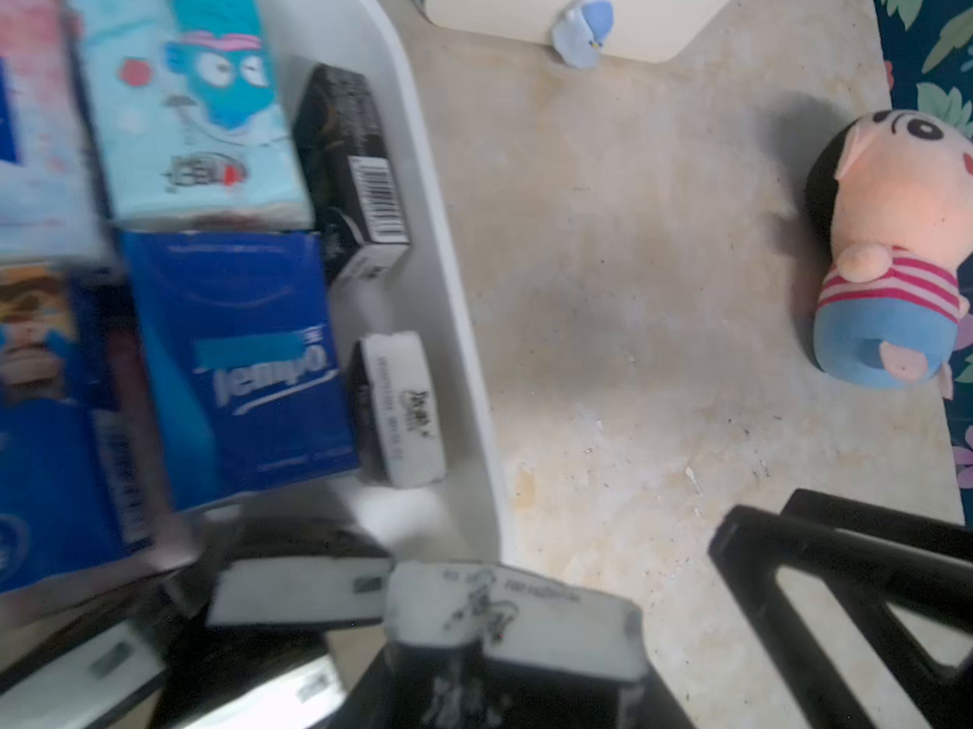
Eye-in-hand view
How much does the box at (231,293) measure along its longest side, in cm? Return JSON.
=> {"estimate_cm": 7.2}
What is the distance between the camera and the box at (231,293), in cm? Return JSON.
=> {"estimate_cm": 13.7}
